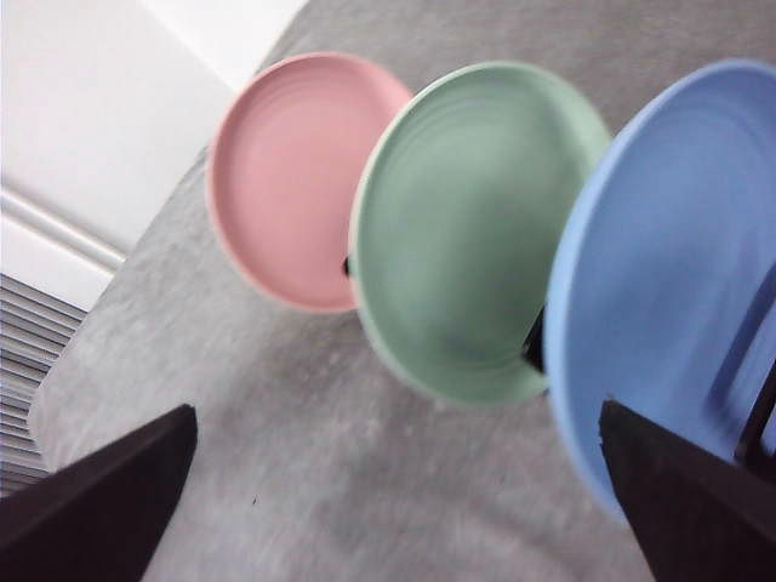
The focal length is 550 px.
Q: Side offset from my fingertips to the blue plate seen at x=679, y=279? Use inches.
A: Best guess: 5.2in right.
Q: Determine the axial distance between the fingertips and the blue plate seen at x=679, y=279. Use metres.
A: Roughly 0.140m.
